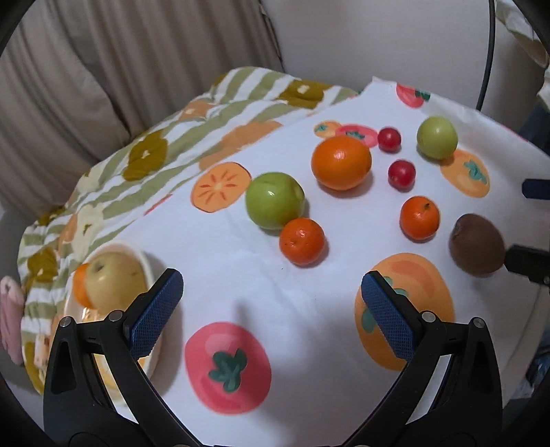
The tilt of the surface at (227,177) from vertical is 89 deg.
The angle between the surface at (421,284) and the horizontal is 0 deg.
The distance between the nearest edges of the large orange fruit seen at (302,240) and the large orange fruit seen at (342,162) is 1.8 in.
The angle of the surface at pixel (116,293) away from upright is 34 deg.
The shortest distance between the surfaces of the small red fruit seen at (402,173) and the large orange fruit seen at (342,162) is 1.0 in.
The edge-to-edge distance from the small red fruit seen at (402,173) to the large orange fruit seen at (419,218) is 1.3 in.
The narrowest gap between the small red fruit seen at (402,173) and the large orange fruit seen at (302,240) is 3.8 in.
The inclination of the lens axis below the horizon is 54 deg.
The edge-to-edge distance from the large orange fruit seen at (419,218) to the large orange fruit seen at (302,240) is 2.7 in.
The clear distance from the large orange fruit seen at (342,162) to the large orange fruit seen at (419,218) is 1.8 in.
